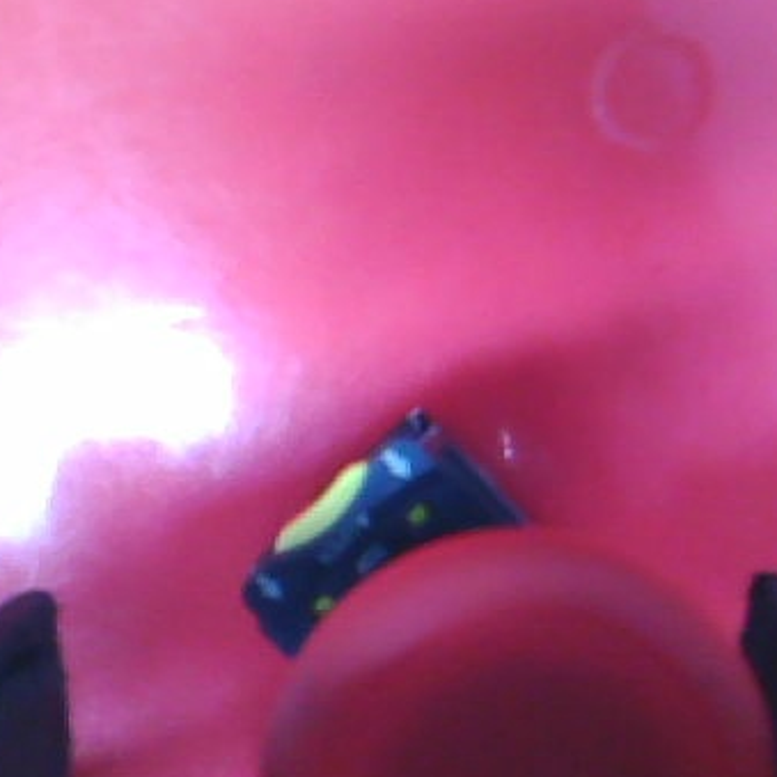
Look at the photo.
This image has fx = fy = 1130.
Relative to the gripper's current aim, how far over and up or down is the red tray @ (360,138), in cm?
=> left: 0.9; up: 4.5
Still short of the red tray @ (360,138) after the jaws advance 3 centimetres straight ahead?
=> yes
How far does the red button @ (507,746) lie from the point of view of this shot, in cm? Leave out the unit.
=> 8.1
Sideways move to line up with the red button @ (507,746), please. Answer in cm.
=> right: 0.5
